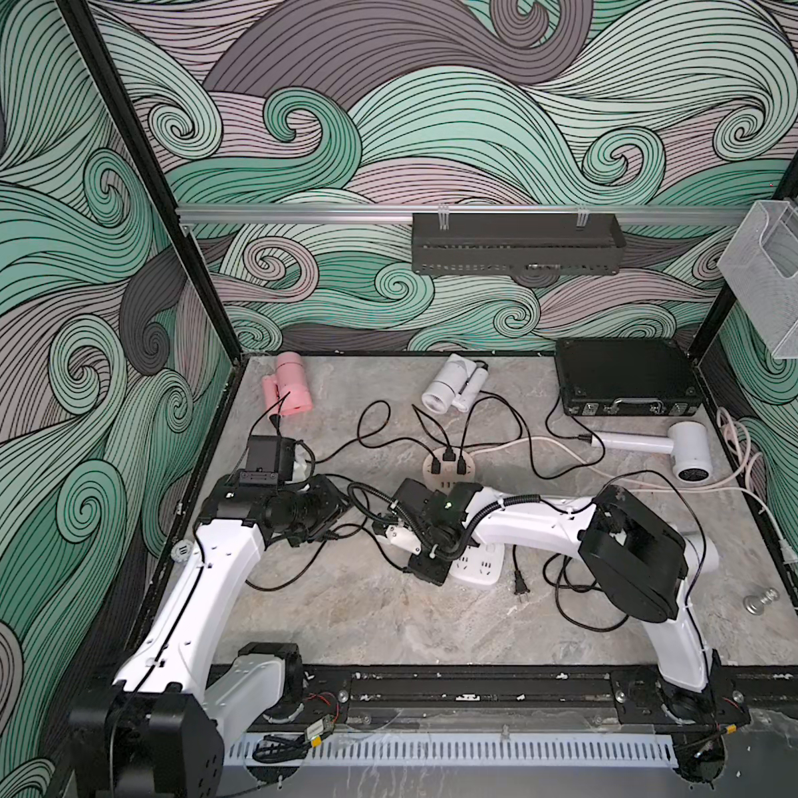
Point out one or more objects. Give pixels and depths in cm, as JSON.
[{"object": "black base rail", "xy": [572, 697], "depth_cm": 75.9}, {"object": "black corner frame post", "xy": [711, 333], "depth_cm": 119.2}, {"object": "black left corner post", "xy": [189, 247], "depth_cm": 101.5}]
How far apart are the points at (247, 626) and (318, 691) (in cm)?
17.3
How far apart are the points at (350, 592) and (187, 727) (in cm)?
48.0
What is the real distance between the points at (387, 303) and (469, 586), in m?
0.67
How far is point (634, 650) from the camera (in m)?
0.80
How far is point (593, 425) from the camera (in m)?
1.09
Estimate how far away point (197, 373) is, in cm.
110.1
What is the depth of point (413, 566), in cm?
77.8
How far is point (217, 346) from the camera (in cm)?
118.7
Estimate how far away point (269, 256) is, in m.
1.07
